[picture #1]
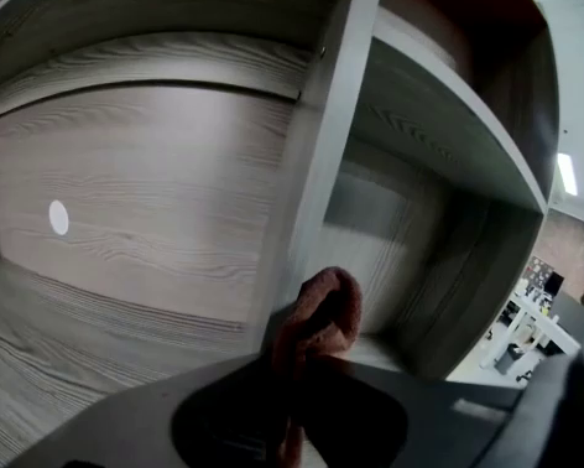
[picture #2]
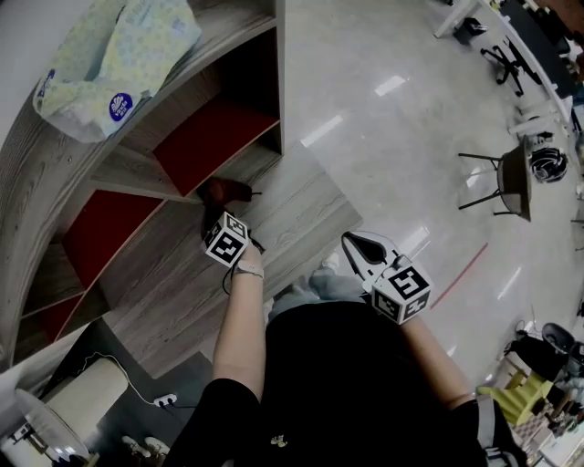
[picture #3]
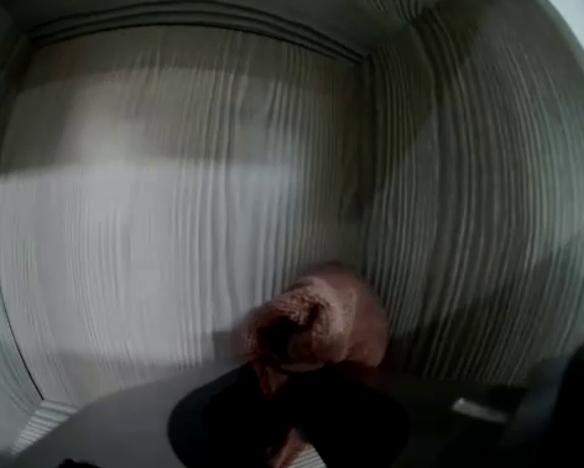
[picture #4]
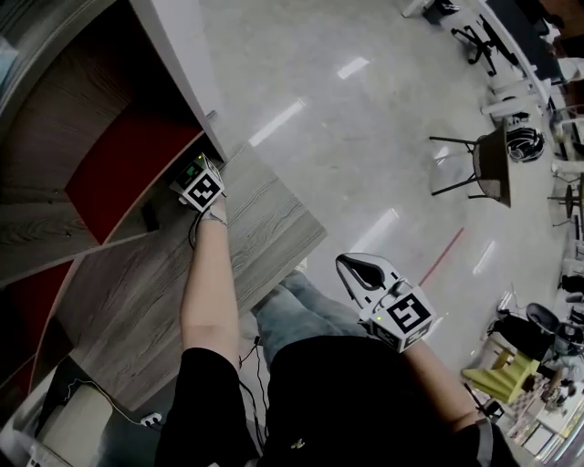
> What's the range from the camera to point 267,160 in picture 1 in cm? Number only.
18.2
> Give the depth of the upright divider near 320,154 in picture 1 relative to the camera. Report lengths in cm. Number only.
6.4
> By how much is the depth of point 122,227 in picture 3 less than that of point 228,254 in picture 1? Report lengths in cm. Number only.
13.5
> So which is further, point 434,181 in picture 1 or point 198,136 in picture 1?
point 434,181 in picture 1
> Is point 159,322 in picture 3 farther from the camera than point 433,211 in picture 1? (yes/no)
no
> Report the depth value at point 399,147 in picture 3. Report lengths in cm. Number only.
9.6
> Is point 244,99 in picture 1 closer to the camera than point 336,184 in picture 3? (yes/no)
no
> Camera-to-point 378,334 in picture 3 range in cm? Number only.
9.9
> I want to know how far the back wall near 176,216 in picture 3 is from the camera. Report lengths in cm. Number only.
8.1
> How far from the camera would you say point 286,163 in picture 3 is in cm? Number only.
10.3
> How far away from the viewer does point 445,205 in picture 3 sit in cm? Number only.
7.3
